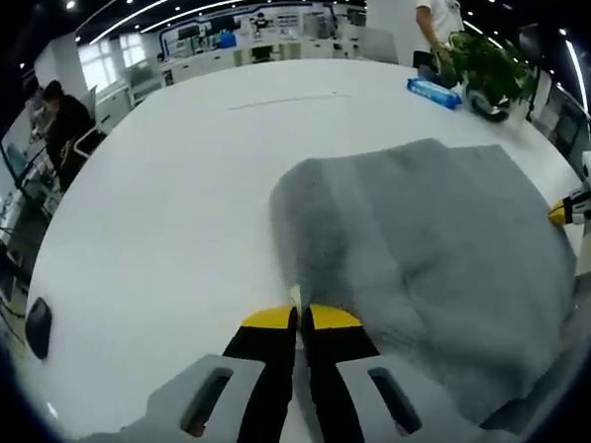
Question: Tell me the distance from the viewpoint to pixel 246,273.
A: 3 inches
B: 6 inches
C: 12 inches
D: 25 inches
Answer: B

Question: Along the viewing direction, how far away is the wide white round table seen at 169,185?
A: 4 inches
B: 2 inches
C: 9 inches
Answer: C

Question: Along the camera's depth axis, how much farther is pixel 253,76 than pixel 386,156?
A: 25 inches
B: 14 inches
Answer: B

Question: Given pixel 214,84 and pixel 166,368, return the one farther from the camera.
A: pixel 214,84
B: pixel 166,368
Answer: A

